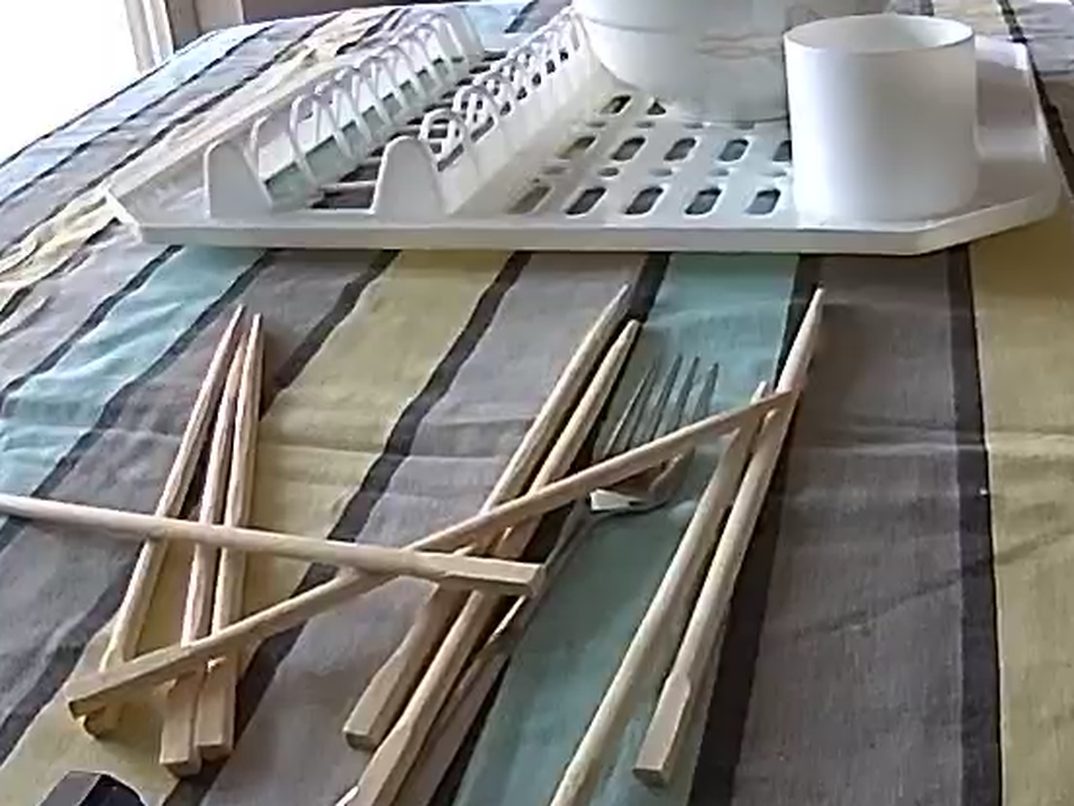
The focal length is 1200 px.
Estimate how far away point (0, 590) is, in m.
0.283
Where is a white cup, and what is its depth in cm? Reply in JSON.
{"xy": [880, 88], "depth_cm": 37.7}
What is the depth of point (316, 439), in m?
0.334
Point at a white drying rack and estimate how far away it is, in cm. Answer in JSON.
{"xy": [524, 158], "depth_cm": 49.7}
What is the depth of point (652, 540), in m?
0.285
